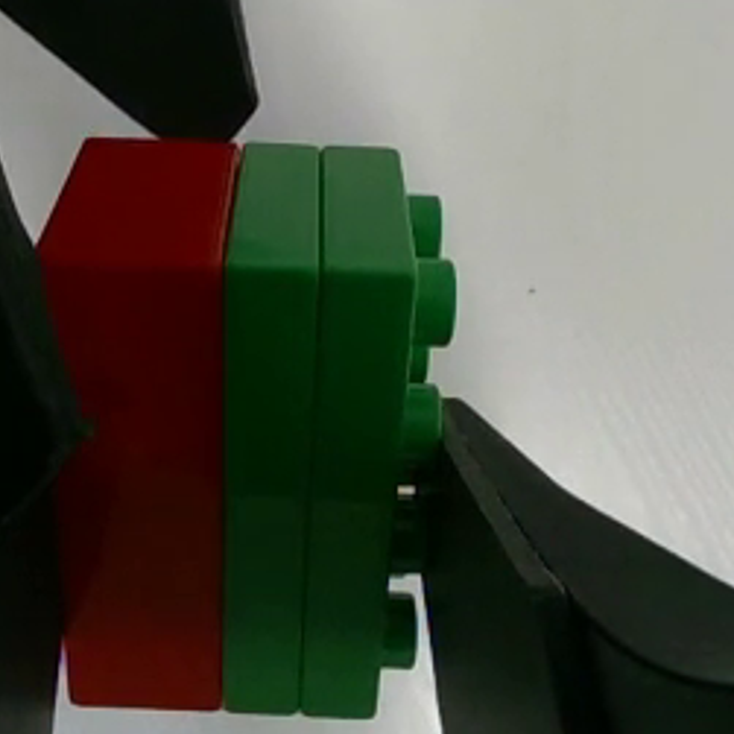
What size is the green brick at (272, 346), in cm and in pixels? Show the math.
True size ≈ 6.9 cm
Opposite edges: (269, 712), (274, 147)
Size in the image = sqrt((274 - 269)^2 + (712 - 147)^2) = 565 px
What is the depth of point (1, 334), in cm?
8.9
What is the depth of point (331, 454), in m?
0.123
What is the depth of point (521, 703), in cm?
8.9
